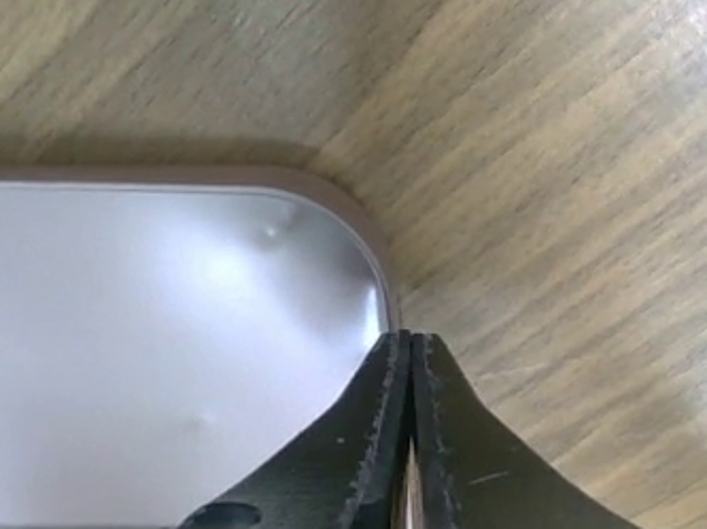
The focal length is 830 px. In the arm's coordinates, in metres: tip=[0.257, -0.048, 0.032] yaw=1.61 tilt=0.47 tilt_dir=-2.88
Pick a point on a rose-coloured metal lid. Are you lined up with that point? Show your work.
Rose-coloured metal lid: pixel (35, 328)
Spot straight below the gripper: (412, 373)
Gap right in the picture ≈ -0.079 m
Gap up in the picture ≈ 0.007 m
Picture right, in the arm's axes = (cos(yaw), sin(yaw)) = (cos(1.61), sin(1.61)) = (-0.039, 0.999)
Picture up, in the arm's axes = (-sin(yaw), cos(yaw)) = (-0.999, -0.039)
Move = gap right * picture right + gap up * picture up = -0.079 * (-0.039, 0.999) + 0.007 * (-0.999, -0.039) = (-0.004, -0.079) m
New position = tip + move = (0.257, -0.048) + (-0.004, -0.079) = (0.253, -0.127) m
Distance to move = sqrt((-0.004)^2 + (-0.079)^2) = 0.079 m
Lined up (within 0.02 m)? 0.079 >= 0.02, so no
